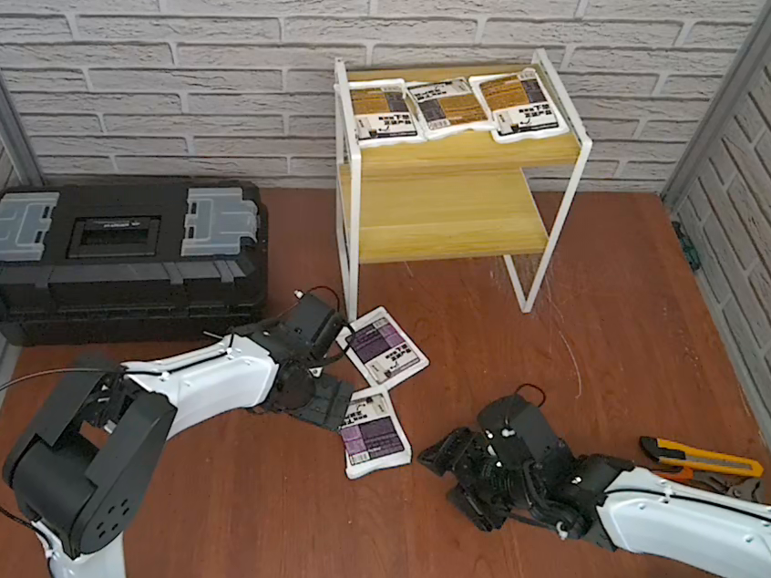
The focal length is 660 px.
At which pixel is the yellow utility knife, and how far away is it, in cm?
(660, 449), 90.7 cm
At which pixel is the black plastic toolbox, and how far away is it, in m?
(50, 262), 0.904 m
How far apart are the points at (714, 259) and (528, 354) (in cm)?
40.6
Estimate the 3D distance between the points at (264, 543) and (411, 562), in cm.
18.8
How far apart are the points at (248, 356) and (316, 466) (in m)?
0.320
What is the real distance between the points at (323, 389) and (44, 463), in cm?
41.8
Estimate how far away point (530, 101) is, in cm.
85.2
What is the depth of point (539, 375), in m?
1.003
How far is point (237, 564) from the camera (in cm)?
82.8
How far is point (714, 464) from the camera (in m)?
0.914
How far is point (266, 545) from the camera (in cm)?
84.7
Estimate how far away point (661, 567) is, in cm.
83.5
